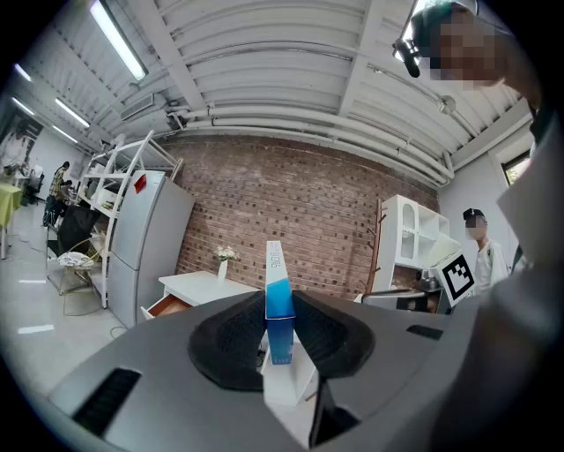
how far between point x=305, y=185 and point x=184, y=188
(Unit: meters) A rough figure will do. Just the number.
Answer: 1.57
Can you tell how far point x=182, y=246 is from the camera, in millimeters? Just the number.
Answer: 1384
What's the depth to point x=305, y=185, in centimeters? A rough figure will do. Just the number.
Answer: 146
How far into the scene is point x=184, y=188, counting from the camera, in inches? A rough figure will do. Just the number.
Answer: 60
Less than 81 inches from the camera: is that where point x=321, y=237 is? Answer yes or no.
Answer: yes
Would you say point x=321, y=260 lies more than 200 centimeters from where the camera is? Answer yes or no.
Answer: no
